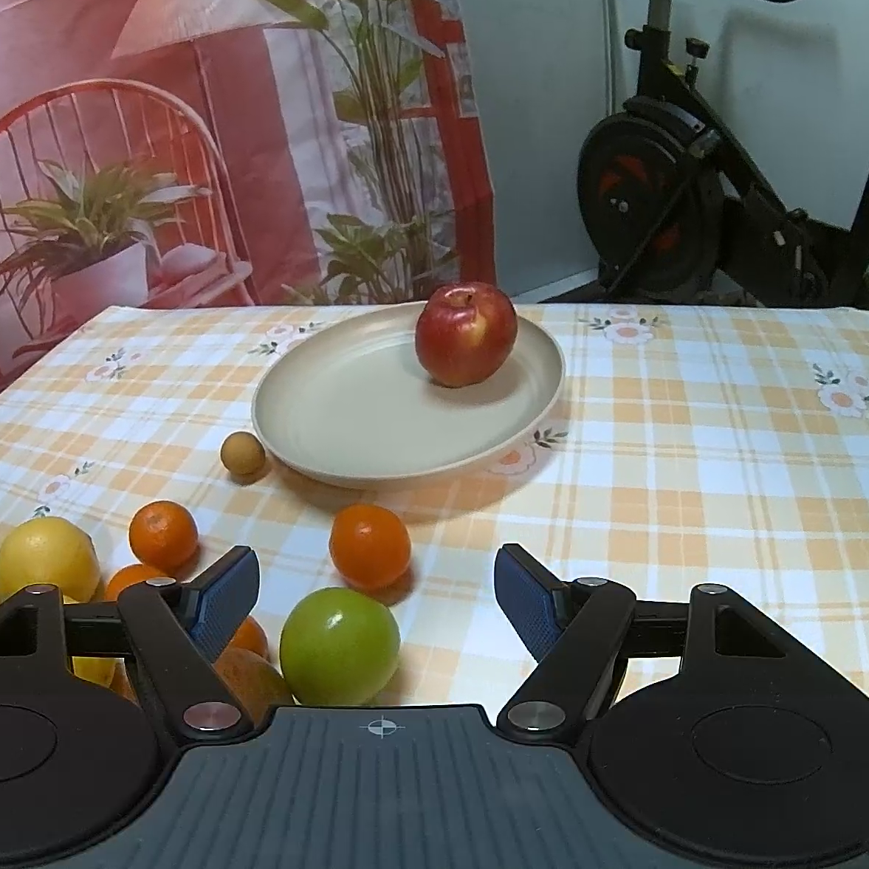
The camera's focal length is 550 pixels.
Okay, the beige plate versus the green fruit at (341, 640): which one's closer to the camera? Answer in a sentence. The nearer one is the green fruit.
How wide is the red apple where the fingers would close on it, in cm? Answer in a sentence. It's about 6.2 centimeters across.
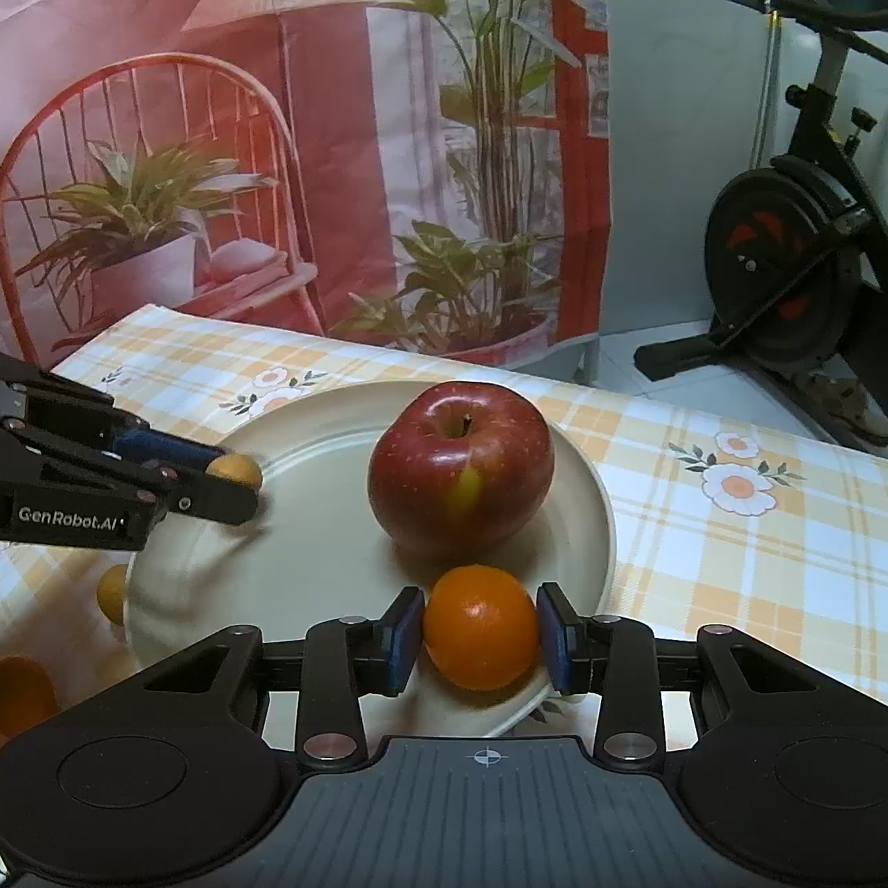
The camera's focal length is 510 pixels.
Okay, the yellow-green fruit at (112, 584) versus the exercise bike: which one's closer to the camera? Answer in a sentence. The nearer one is the yellow-green fruit.
